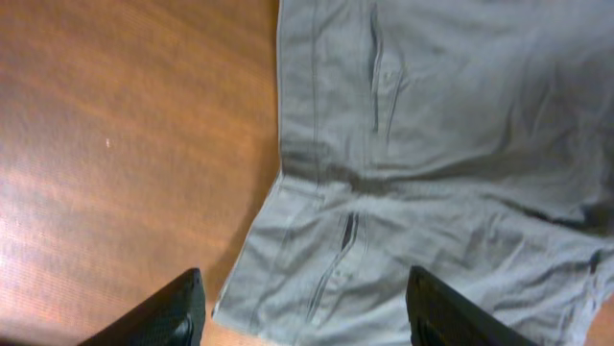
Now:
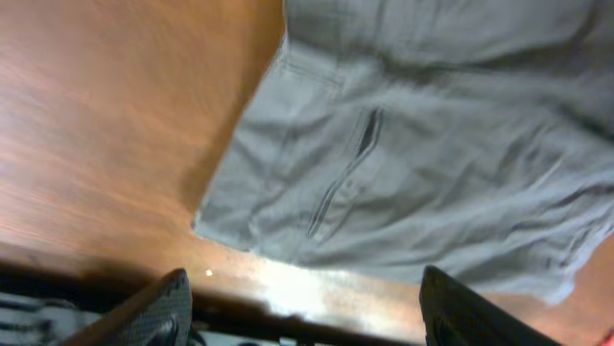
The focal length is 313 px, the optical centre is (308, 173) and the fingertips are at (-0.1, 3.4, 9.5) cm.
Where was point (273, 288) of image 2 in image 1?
out of view
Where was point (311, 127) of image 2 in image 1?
[303, 229]
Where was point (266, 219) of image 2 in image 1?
[271, 306]
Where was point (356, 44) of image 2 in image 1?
[331, 168]
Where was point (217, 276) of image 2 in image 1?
out of view
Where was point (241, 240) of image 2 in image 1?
[252, 325]
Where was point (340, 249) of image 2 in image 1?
[336, 332]
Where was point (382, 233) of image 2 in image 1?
[371, 315]
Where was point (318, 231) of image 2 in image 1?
[316, 315]
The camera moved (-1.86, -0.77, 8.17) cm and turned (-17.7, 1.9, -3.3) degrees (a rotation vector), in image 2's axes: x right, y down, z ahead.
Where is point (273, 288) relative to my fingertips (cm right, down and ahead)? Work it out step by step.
Match in image 1: out of view, so can't triangulate
Depth: about 30.2 cm
Right of the camera = (x - centre x) * depth / focal length = (273 - 308) * 30.2 / 313 = -3.4 cm
Down from the camera = (y - centre y) * depth / focal length = (288 - 173) * 30.2 / 313 = 11.1 cm
From the fingertips = (right, down, depth) - fingertips = (-3.4, 11.1, 30.2) - (-0.1, 3.4, 9.5) = (-3.3, 7.7, 20.7) cm
If I closed now, would that point be between the fingertips? no
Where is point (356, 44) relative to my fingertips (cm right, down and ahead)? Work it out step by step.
Match in image 1: (331, 168)
Lens distortion: small
Without the rotation = (331, 168) rotated by (17.7, -1.9, 3.3) degrees = (325, 69)
Shift in x = 325 - 356 = -31 px
Pixels from centre = 325 - 308 = 17 px
Depth = (focal length * move right - pixels from centre * move ahead) / shift = (313 * (-1.86) - 17 * 8.17) / (-31) = (-582.18 - 138.89) / (-31) = -721.07 / (-31) = 23.3 cm
Right of the camera = (x - centre x) * depth / focal length = (356 - 308) * 23.3 / 313 = 3.6 cm
Down from the camera = (y - centre y) * depth / focal length = (44 - 173) * 23.3 / 313 = -9.6 cm
From the fingertips = (right, down, depth) - fingertips = (3.6, -9.6, 23.3) - (-0.1, 3.4, 9.5) = (3.7, -13.0, 13.8) cm
If I closed now, would that point be between the fingertips? no
